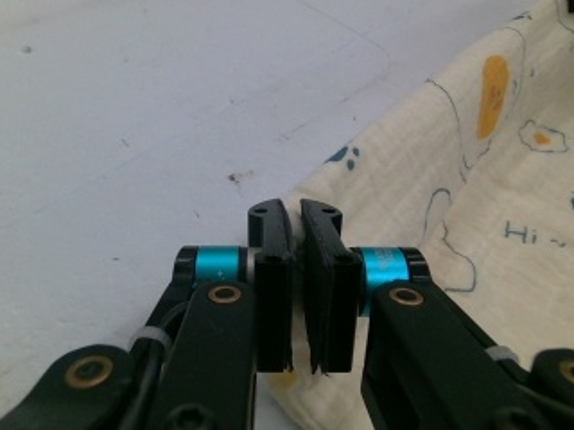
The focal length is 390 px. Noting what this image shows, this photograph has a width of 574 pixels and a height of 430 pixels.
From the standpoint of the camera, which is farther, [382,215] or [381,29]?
[381,29]

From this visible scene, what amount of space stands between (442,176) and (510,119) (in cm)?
8.1

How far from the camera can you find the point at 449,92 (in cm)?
18.3

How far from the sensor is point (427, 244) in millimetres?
182

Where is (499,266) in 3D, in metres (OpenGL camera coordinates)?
(0.095, -0.023, -0.184)

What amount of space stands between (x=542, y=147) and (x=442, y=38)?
0.122 metres

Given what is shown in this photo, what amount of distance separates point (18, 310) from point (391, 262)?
13.0cm

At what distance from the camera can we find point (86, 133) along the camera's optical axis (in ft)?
0.616

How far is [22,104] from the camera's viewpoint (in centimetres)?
19.1

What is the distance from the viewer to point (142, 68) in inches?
8.86

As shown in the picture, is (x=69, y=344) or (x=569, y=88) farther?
(x=569, y=88)

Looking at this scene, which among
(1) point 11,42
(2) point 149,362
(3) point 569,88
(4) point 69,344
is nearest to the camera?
(2) point 149,362

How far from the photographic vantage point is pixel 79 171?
6.81 inches

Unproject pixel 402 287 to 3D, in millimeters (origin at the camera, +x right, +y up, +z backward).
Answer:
(22, -14, -75)

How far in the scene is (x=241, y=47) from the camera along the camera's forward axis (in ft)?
0.839

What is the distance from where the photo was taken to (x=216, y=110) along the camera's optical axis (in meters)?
0.214
